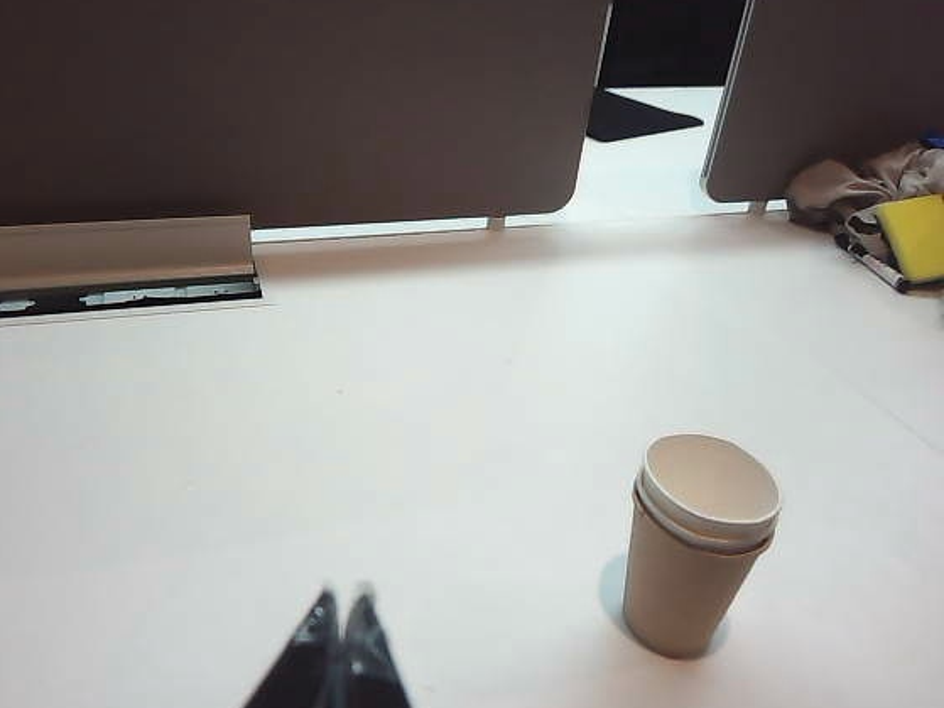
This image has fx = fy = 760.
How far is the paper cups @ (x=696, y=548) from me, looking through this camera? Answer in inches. 16
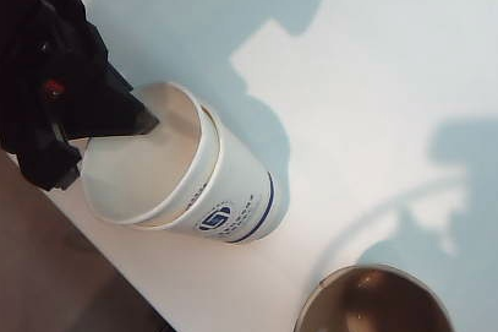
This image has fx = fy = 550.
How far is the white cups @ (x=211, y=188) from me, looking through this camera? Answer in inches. 10
